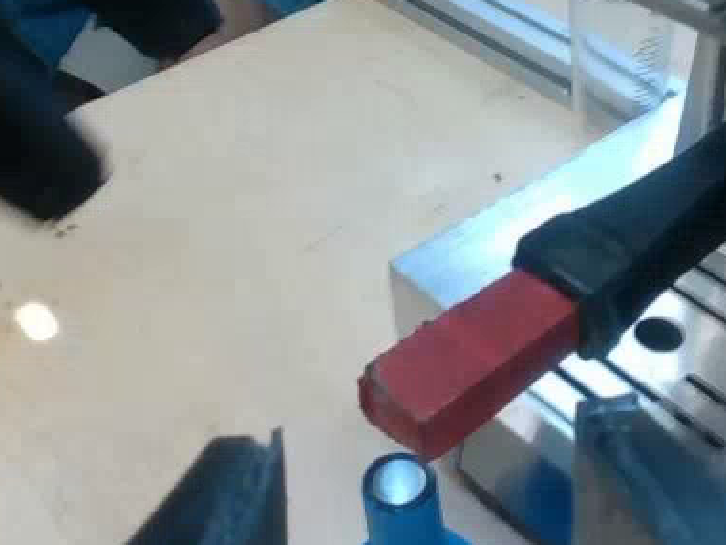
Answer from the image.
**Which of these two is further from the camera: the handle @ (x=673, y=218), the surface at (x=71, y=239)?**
The surface at (x=71, y=239)

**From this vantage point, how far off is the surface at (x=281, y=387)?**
51 cm

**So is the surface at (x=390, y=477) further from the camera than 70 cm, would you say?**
Nope

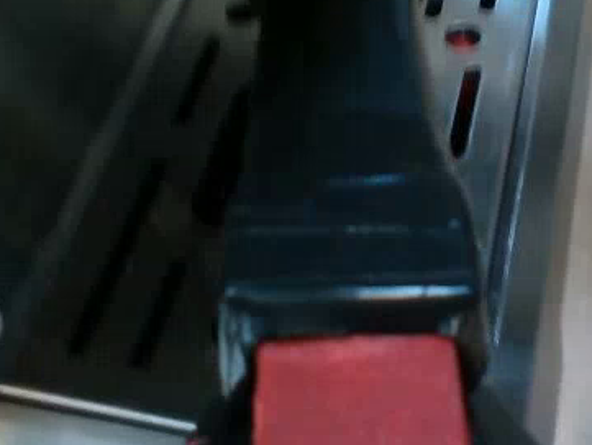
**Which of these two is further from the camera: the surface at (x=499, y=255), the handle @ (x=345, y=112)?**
The surface at (x=499, y=255)

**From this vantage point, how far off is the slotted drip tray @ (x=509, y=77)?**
29 cm

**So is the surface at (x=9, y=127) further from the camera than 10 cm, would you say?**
Yep

